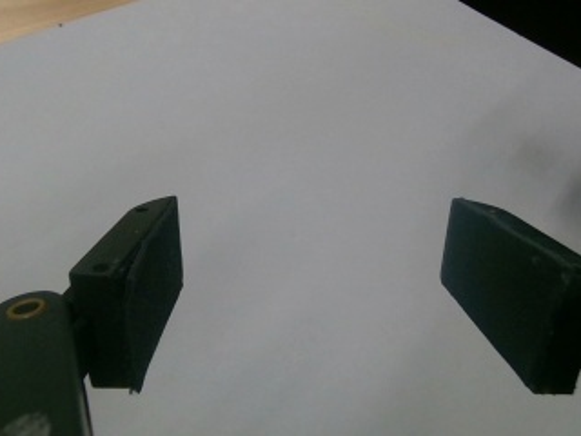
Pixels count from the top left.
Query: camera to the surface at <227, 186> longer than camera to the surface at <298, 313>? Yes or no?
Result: yes
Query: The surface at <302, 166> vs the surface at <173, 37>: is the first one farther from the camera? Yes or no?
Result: no
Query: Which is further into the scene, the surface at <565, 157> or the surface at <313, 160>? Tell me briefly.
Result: The surface at <565, 157>, it's more distant.
